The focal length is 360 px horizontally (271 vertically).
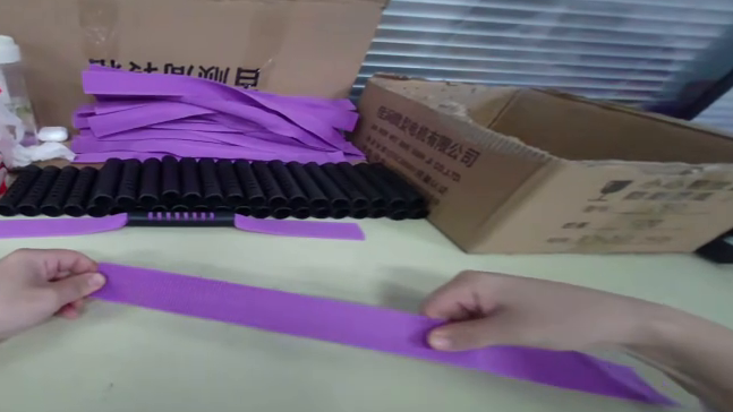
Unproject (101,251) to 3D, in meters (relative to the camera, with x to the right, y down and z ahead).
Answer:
(-0.231, 0.057, 0.270)

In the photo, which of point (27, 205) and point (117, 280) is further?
point (27, 205)

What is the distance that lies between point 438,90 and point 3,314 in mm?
731

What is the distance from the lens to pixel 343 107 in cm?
59.8

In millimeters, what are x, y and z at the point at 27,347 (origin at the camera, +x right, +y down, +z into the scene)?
(-205, 125, 163)

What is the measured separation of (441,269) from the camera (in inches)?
16.45

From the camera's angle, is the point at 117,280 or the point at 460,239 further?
the point at 460,239

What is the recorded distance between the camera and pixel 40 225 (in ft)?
0.875

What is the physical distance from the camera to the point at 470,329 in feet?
0.930

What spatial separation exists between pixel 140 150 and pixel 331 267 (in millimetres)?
335

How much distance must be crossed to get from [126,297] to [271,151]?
0.381 meters

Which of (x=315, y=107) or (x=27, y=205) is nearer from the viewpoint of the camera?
(x=27, y=205)

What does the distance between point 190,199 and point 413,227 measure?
0.266m

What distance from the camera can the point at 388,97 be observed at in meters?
0.574

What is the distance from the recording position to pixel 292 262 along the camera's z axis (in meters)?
0.348

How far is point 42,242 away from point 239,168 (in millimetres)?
257

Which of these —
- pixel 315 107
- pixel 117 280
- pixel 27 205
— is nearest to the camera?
pixel 117 280

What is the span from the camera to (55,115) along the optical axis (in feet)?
1.400

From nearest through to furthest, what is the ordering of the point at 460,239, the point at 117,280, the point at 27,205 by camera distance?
the point at 117,280, the point at 27,205, the point at 460,239

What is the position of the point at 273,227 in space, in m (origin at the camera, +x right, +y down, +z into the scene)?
(-0.094, 0.031, 0.391)

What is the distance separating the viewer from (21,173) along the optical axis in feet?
1.019

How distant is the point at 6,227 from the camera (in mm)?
246

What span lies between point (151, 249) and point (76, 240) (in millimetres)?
77
